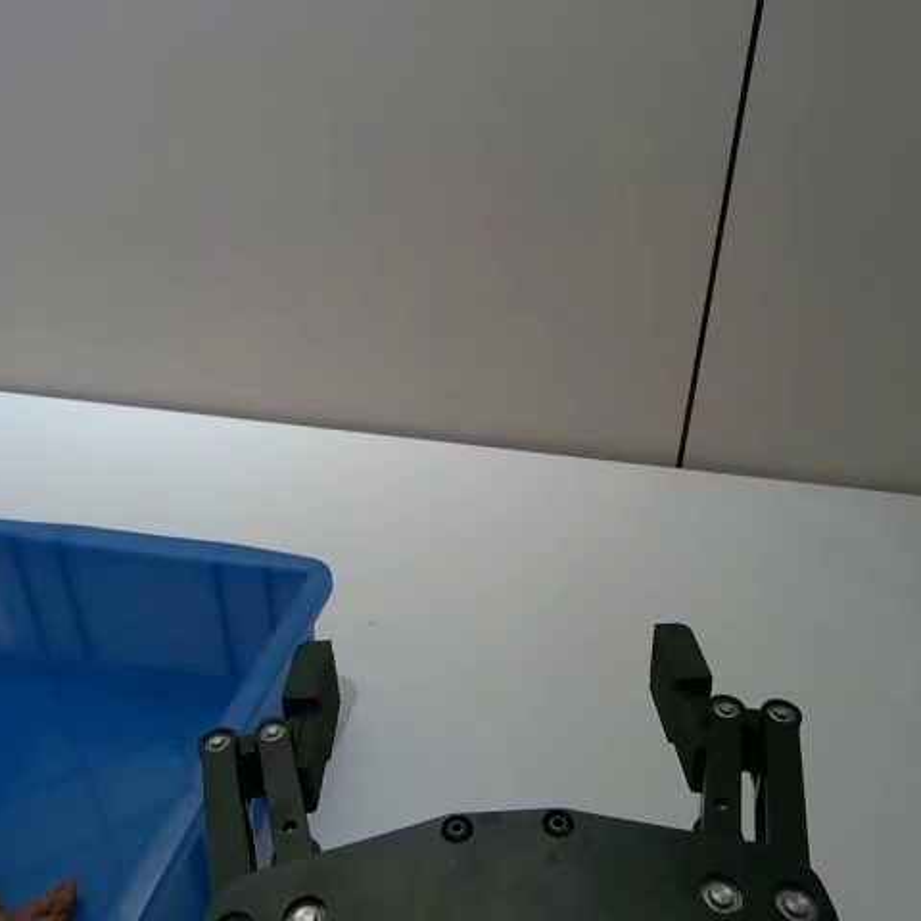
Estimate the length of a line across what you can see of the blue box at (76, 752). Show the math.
Physical size ≈ 13.9 cm
Endpoints: (61, 879), (104, 530)
Size in the image = √((104 - 61)² + (879 - 530)²) = 352 px
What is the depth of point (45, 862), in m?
0.27
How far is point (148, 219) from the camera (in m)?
0.56
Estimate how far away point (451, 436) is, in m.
0.60
